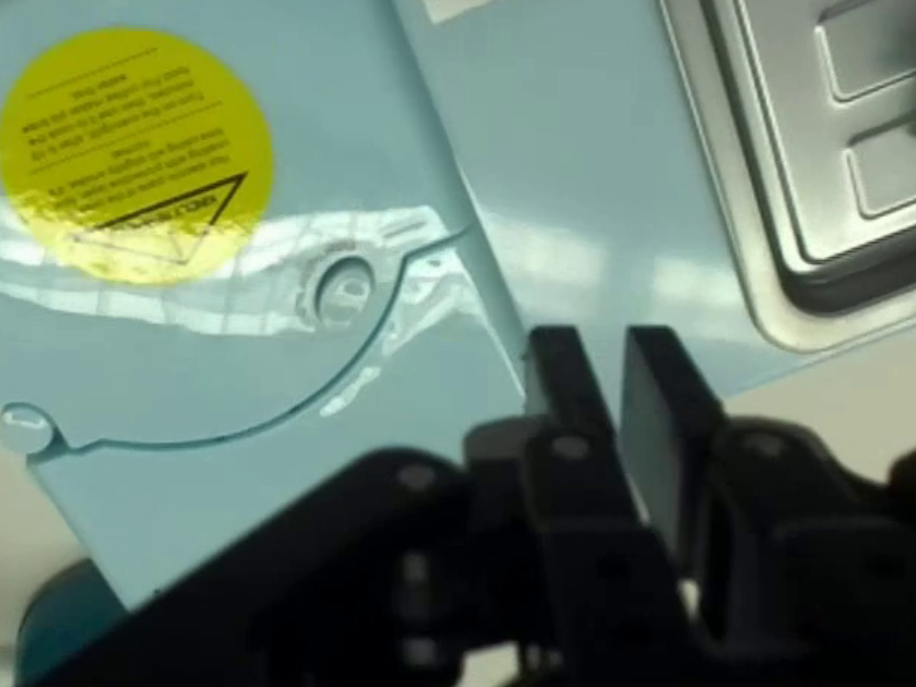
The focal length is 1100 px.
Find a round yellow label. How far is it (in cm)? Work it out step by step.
Location: (135, 141)
Opposite edges: (120, 281), (148, 30)
Apparent span = √((148 - 120)² + (281 - 30)²) = 253 px
Real span ≈ 6.3 cm
Distance = focal length × real span / apparent span = 1100 × 6.3 / 253 = 27.4 cm
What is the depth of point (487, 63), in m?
0.260
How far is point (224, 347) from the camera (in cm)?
28.3
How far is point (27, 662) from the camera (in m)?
0.567
